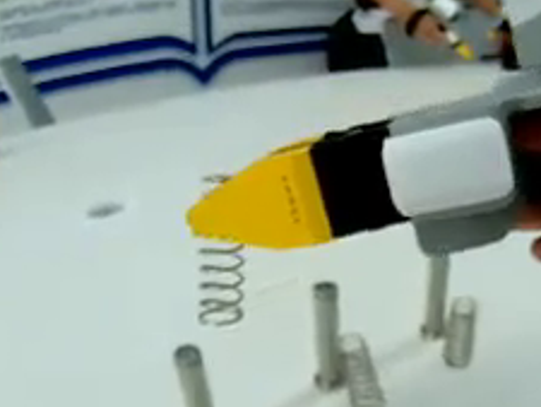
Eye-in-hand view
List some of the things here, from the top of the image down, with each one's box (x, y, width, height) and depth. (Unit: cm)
1. metal rod: [421, 253, 29, 87], 27.1 cm
2. metal rod: [313, 282, 31, 108], 23.0 cm
3. metal rod: [442, 296, 34, 72], 26.8 cm

